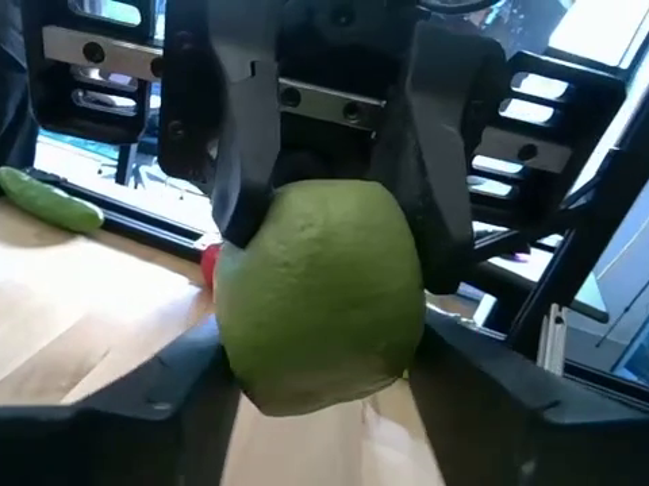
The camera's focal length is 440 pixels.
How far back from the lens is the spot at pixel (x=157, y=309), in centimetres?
About 45.7 centimetres.
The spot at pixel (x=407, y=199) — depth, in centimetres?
About 9.1 centimetres.
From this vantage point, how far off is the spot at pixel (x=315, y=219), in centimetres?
About 7.8 centimetres.
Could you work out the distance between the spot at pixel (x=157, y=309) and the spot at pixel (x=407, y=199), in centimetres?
About 42.3 centimetres.
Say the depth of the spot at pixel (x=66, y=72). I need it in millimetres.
About 129 millimetres.
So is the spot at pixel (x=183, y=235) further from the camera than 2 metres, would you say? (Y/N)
N.
